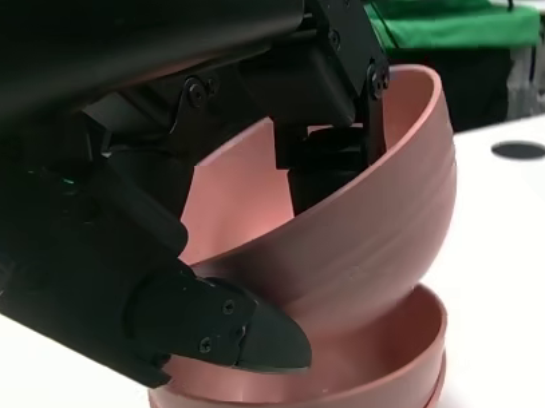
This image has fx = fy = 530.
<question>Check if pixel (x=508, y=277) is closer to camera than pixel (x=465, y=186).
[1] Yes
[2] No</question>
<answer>1</answer>
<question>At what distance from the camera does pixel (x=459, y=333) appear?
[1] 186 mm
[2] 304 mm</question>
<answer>2</answer>
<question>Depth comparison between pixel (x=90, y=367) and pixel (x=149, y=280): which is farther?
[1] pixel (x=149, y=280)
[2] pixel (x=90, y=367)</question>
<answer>2</answer>
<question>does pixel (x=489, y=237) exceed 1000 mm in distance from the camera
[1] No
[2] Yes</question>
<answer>1</answer>
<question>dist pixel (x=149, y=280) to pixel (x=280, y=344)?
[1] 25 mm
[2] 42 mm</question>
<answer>2</answer>
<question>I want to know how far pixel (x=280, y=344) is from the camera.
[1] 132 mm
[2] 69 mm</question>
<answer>1</answer>
